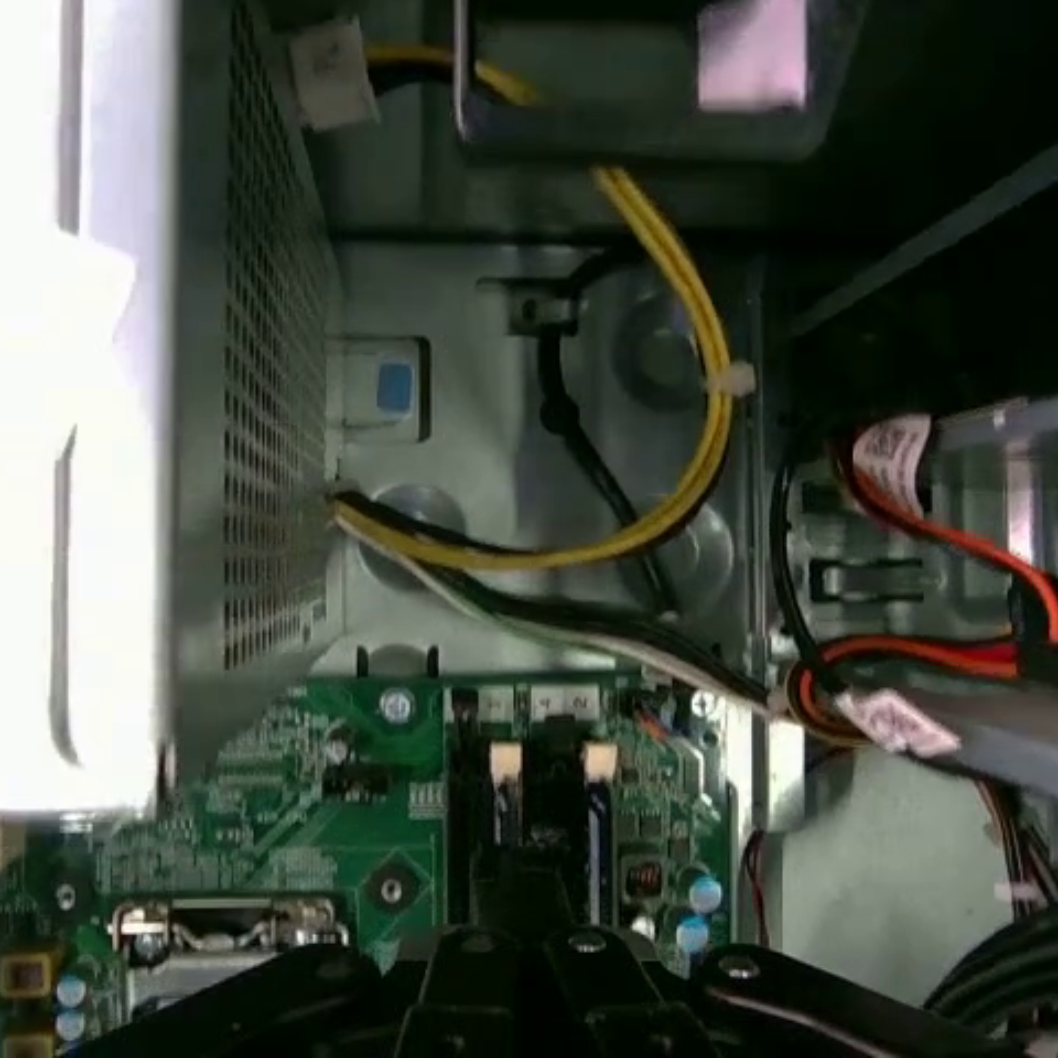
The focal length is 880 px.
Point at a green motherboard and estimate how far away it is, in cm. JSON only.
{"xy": [20, 942], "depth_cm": 19.8}
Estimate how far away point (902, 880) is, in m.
0.228
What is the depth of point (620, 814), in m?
0.206
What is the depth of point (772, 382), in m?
0.218
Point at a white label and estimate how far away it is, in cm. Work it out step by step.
Position in the image: (889, 450)
Endpoints: (853, 459), (918, 465)
Span in the image = √((918 - 853)² + (465 - 459)²) = 65 px
Actual span ≈ 1.2 cm
Distance from the camera = focal length × actual span / span in the image = 880 × 1.2 / 65 = 16.2 cm
